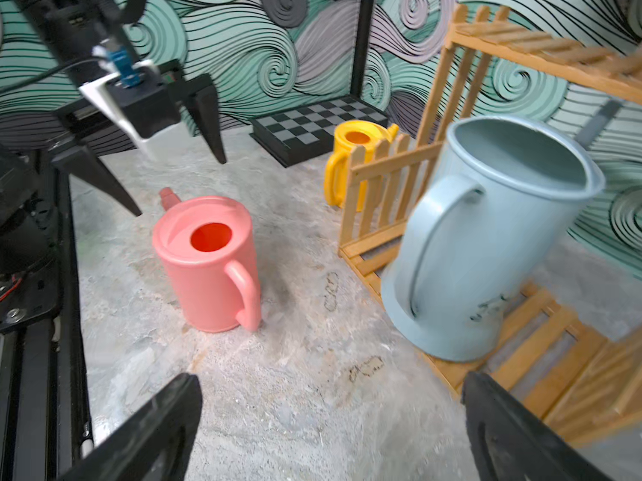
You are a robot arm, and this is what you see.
Lateral offset, tool tip to the yellow watering can at column 353, row 132, in centimeters? A rough figure will do. Return JSON. Use signs: + is left. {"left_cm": -4}
Along the gripper's forward direction, how far do the fingertips have left to the yellow watering can at column 353, row 132, in centimeters? A rough figure will do. Return JSON. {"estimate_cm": 42}
